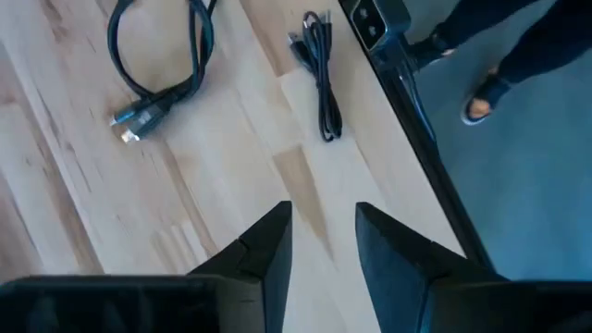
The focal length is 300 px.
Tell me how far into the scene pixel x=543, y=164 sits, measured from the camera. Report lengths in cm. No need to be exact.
127
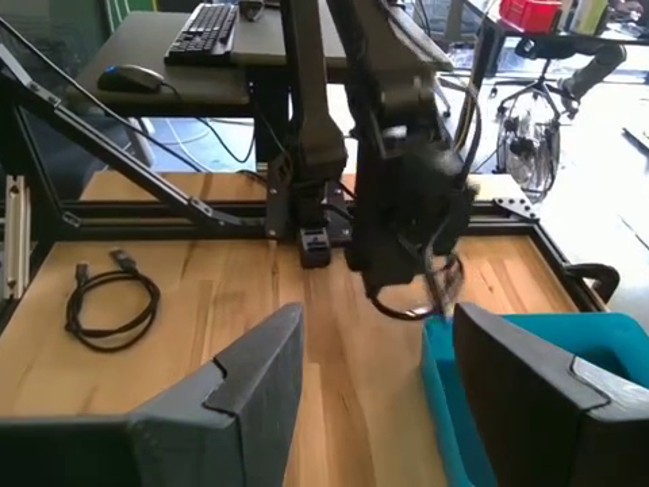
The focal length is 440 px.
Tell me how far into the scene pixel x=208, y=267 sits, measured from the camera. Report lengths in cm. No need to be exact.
62
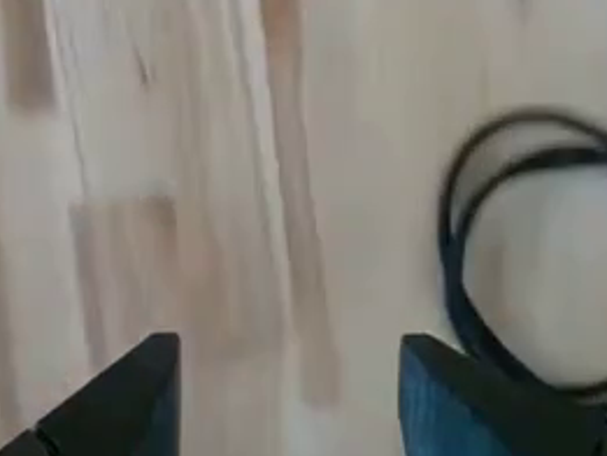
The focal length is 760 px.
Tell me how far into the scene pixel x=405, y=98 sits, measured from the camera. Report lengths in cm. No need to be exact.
33
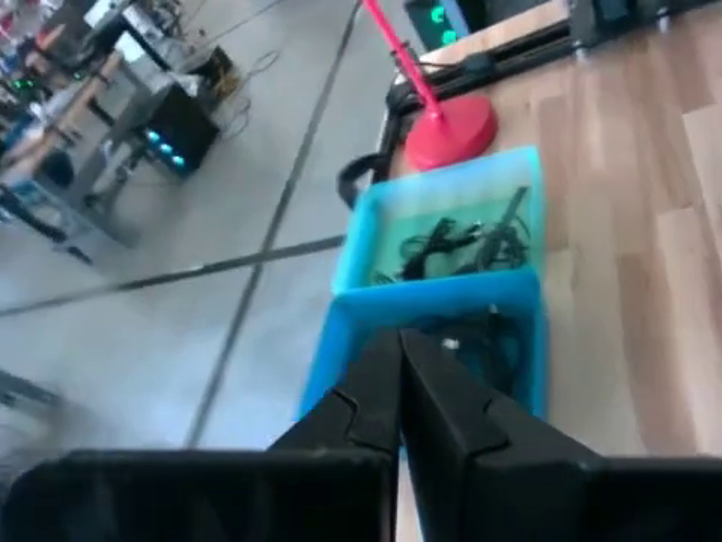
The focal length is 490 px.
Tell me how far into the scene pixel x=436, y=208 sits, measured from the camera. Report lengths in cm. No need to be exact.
71
